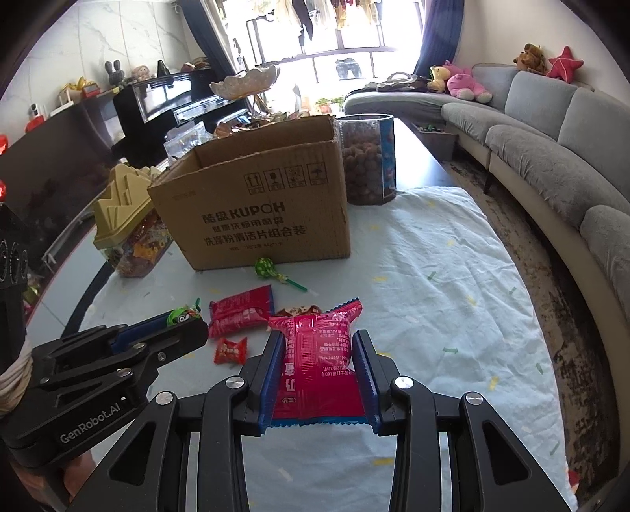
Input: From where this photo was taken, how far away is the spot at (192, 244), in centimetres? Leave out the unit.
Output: 29.3
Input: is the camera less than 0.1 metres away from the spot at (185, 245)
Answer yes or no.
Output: No.
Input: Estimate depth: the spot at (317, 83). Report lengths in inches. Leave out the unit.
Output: 124.2
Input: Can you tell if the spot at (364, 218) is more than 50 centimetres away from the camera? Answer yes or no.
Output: No.
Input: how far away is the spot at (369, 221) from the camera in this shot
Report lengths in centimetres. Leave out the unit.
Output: 34.6
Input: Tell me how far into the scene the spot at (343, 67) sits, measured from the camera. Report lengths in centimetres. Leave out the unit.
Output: 294.6
